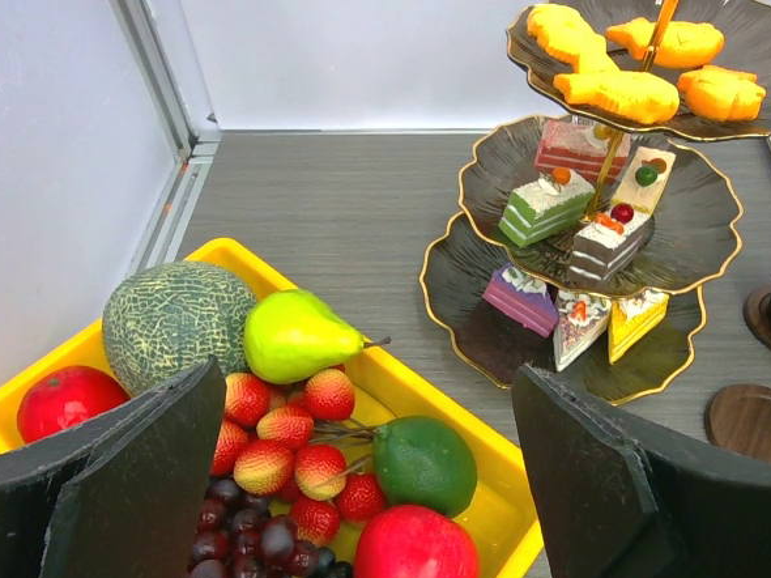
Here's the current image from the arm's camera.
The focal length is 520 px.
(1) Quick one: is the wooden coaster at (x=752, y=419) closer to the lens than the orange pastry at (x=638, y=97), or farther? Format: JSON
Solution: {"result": "farther"}
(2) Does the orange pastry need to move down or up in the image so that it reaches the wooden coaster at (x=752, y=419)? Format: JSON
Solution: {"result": "down"}
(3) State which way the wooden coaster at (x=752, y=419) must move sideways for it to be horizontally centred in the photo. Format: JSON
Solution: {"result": "left"}
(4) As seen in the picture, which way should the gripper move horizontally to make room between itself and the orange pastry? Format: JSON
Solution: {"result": "left"}
